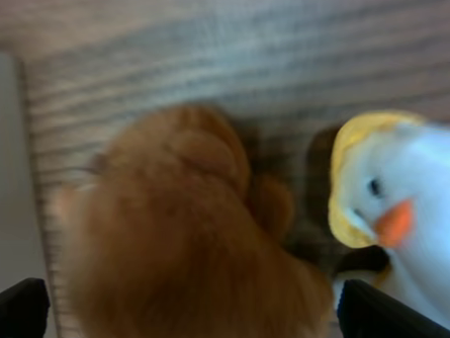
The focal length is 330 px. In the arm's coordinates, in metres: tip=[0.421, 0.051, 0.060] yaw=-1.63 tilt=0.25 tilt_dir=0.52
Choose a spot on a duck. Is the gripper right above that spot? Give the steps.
Duck: pixel (421, 200)
Spot straight below the gripper: (207, 220)
Gap right in the image: about 0.068 m
Gap up in the image: about 0.027 m
Image right, in the arm's axes = (cos(yaw), sin(yaw)) = (cos(-1.63), sin(-1.63)) = (-0.059, -0.998)
Image up, in the arm's axes = (-sin(yaw), cos(yaw)) = (0.998, -0.059)
Move = gap right * image right + gap up * image up = 0.068 * (-0.059, -0.998) + 0.027 * (0.998, -0.059) = (0.023, -0.069) m
New position = tip + move = (0.421, 0.051) + (0.023, -0.069) = (0.444, -0.018) m
Length of the move = sqrt(0.023^2 + (-0.069)^2) = 0.073 m
Lined up (within 0.02 m)? 0.073 >= 0.02, so no
